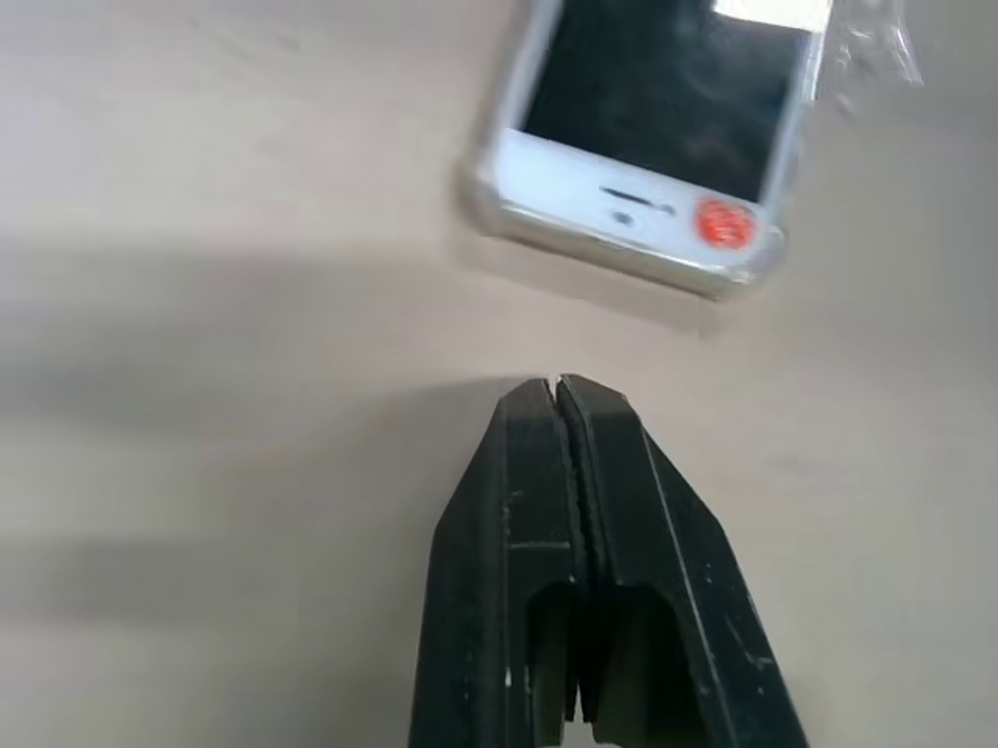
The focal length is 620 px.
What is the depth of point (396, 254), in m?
0.111
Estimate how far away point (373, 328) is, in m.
0.108
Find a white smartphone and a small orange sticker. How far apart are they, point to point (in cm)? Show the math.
White smartphone: pixel (635, 155), depth ≈ 11.7 cm
Small orange sticker: pixel (725, 225), depth ≈ 11.4 cm
Gap in the image plane ≈ 2.1 cm
Depth gap = 11.7 - 11.4 = 0.3 cm
Distance = sqrt(gap in the image plane^2 + depth gap^2) = sqrt(2.1^2 + 0.3^2) = 2.1 cm
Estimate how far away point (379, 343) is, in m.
0.107
